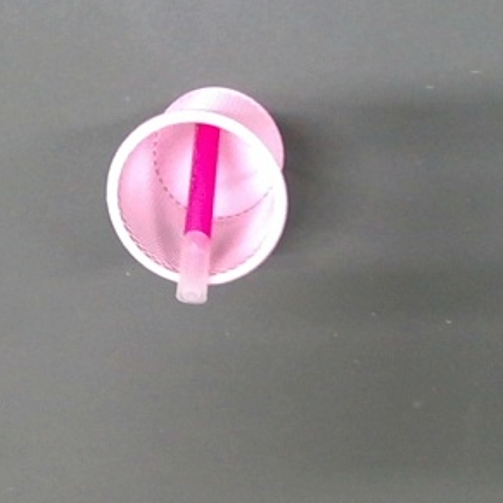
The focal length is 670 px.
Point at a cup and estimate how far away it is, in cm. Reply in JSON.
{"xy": [253, 242], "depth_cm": 36.4}
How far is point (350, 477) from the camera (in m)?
0.545
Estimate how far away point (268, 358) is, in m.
0.492
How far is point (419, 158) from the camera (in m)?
0.416
